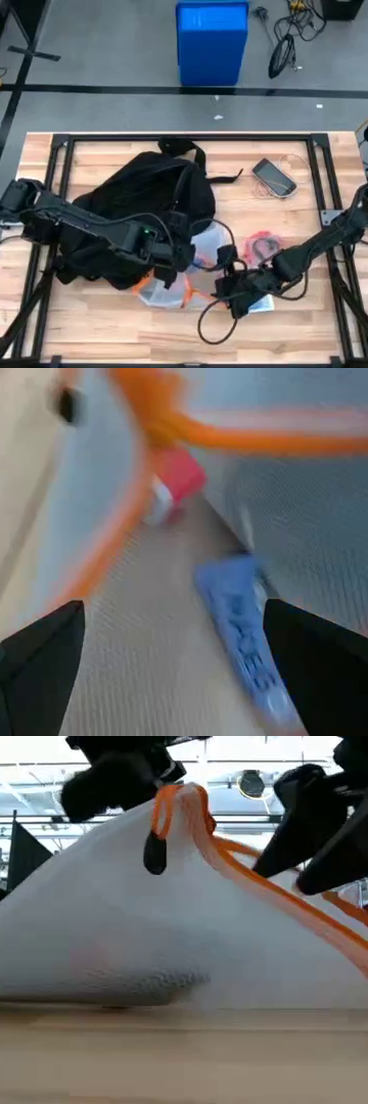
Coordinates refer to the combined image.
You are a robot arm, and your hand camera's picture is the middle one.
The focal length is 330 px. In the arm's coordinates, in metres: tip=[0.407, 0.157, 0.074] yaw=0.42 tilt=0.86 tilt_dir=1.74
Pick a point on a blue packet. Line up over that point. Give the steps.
Blue packet: pixel (242, 635)
Spot straight below the gripper: (119, 652)
Error right in the picture ≈ 0.075 m
Error up in the picture ≈ 0.013 m
Picture right, in the arm's axes = (cos(yaw), sin(yaw)) = (cos(0.42), sin(0.42)) = (0.913, 0.408)
Picture up, in the arm's axes = (-sin(yaw), cos(yaw)) = (-0.408, 0.913)
Move = error right × picture right + error up × picture up = 0.075 × (0.913, 0.408) + 0.013 × (-0.408, 0.913) = (0.063, 0.042) m
Target = tip + move = (0.407, 0.157) + (0.063, 0.042) = (0.470, 0.199) m
Distance to move = √(0.063² + 0.042²) = 0.076 m
Lined up before the move (within 0.02 m)? 0.076 ≥ 0.02, so no
